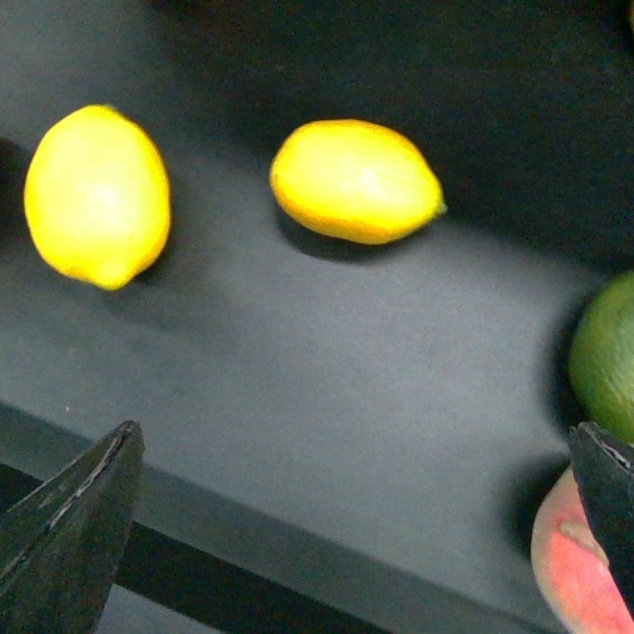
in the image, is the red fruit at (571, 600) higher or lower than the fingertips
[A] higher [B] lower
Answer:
B
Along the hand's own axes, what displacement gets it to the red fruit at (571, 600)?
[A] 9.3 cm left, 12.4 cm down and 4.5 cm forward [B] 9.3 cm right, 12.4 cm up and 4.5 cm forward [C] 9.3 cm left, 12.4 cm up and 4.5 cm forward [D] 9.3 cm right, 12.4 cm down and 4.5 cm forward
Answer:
D
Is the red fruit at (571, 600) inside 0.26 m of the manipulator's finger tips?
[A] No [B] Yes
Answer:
B
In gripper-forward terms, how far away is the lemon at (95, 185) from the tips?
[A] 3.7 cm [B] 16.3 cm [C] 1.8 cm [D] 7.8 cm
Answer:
B
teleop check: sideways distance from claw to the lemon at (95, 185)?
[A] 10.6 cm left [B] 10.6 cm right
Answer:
A
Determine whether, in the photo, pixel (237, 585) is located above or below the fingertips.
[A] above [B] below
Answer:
B
